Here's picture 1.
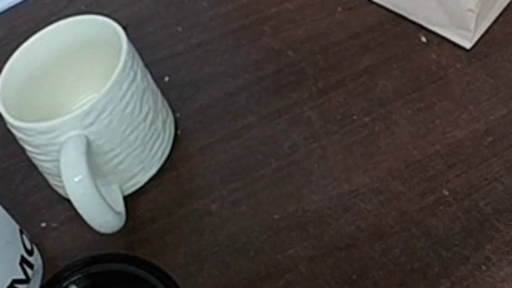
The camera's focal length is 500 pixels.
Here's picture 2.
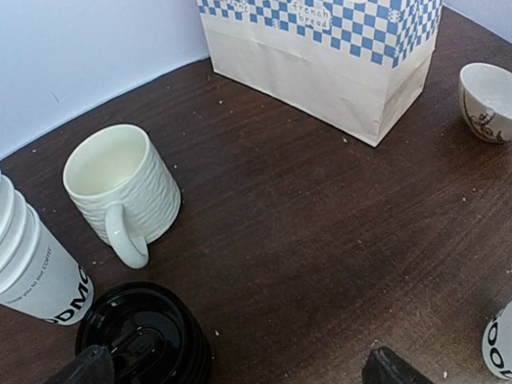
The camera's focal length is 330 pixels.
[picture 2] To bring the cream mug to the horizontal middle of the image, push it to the right.
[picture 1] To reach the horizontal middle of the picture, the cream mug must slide right.
